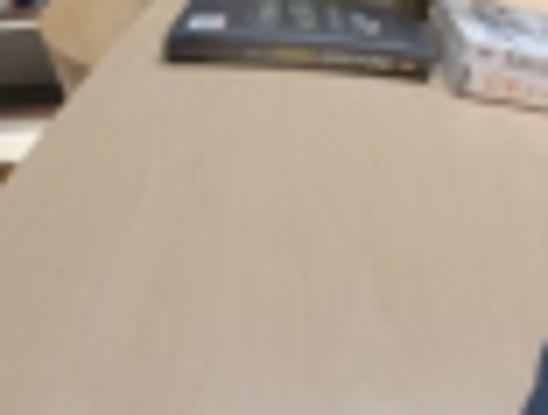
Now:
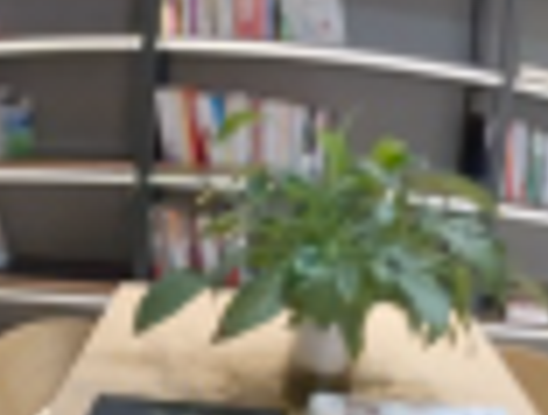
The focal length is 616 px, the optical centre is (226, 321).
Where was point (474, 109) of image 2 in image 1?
out of view
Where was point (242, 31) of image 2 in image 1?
out of view
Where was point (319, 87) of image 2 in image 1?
out of view
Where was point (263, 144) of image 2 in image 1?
out of view
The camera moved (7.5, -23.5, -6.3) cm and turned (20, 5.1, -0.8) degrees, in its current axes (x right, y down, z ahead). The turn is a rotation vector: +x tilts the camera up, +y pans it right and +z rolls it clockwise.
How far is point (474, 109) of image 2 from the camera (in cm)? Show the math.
Same point in image 1: out of view, so can't triangulate
Depth by eye ≈ 201.8 cm
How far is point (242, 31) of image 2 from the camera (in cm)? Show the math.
Same point in image 1: out of view, so can't triangulate
Depth by eye ≈ 183.4 cm
